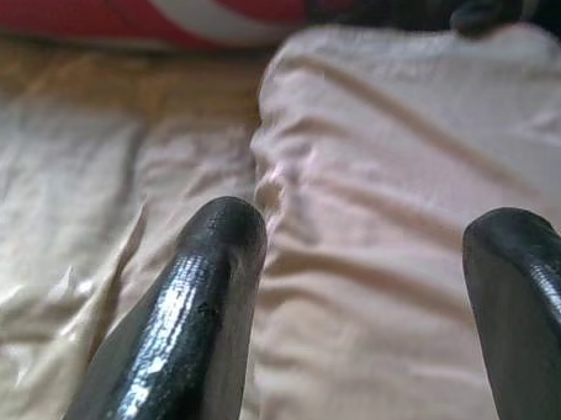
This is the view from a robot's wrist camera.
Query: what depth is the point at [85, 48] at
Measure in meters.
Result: roughly 0.692 meters
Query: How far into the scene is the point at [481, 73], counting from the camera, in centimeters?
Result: roughly 50.9 centimeters
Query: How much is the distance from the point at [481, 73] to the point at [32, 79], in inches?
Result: roughly 21.5 inches
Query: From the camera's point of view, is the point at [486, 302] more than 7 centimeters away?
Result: yes
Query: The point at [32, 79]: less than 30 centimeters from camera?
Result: no
